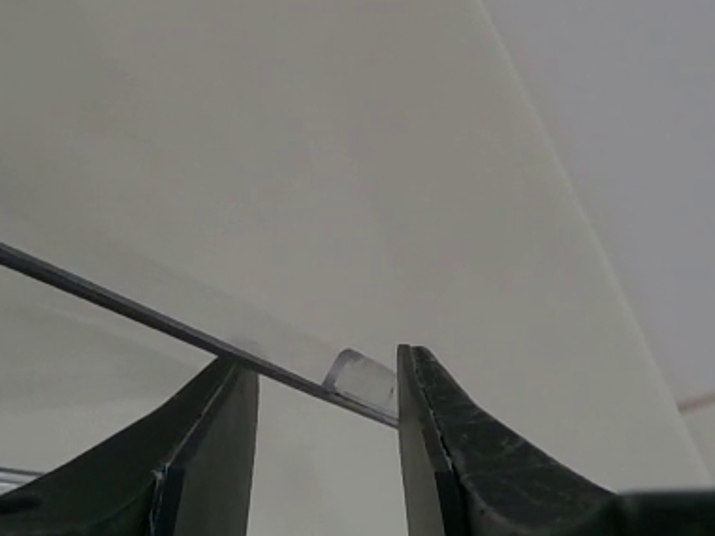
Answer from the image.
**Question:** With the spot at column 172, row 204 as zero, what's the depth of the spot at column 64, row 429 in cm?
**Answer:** about 11.0 cm

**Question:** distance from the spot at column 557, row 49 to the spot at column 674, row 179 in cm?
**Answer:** about 10.3 cm

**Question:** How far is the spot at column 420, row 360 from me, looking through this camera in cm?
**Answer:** about 13.0 cm

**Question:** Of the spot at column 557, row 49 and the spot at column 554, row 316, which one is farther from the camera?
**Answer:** the spot at column 554, row 316

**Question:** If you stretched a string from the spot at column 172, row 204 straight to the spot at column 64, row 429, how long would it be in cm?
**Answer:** about 23.0 cm

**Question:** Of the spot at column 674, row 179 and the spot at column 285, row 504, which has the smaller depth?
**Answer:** the spot at column 674, row 179

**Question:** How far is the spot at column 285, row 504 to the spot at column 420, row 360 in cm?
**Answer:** about 49.4 cm

